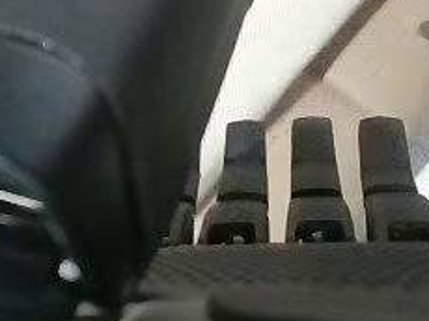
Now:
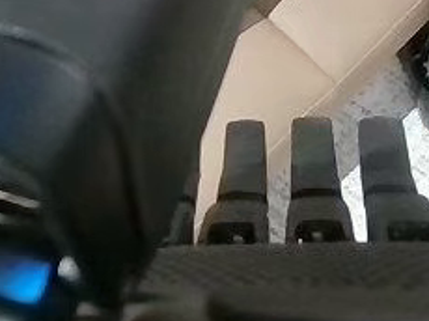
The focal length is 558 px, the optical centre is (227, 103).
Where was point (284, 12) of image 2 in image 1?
[336, 71]
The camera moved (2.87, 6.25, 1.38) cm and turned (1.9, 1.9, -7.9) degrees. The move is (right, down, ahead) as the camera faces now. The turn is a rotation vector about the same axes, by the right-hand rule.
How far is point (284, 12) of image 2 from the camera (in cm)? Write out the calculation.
Match in image 1: (336, 71)
Lens distortion: small
Without the rotation = (336, 71) rotated by (-1.9, -1.9, 7.9) degrees = (319, 104)
Disparity in y = 104 - 12 = 92 px
Pixels from centre = 104 - 103 = 1 px
Depth = (focal length × move down - pixels from centre × move ahead) / disparity = (558 × 6.25 - 1 × 1.38) / 92 = (3487.5 - 1.38) / 92 = 3486.12 / 92 = 37.9 cm
